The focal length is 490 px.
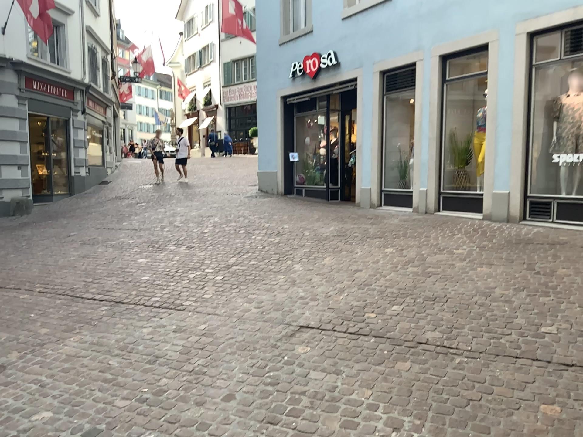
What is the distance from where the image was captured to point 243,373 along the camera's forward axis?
312 centimetres

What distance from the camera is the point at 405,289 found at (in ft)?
14.6

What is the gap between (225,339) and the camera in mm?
3678

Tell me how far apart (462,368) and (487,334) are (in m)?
0.55

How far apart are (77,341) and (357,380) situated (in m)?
2.28

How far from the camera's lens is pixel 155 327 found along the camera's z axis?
13.2 feet

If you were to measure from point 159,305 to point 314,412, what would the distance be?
2373 mm

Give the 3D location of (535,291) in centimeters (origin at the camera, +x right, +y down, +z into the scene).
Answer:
(210, 61, 410)

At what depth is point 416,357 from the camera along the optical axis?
10.3ft

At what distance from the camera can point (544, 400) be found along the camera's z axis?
8.41 feet

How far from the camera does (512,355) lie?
3.07 metres

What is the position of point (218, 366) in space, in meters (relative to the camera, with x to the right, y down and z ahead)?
(-0.45, 0.99, 3.24)

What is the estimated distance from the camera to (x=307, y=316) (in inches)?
157

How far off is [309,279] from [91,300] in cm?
221

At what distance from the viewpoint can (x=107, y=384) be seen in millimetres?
3096

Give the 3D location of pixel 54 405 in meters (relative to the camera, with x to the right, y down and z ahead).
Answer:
(-1.38, 1.11, 2.89)
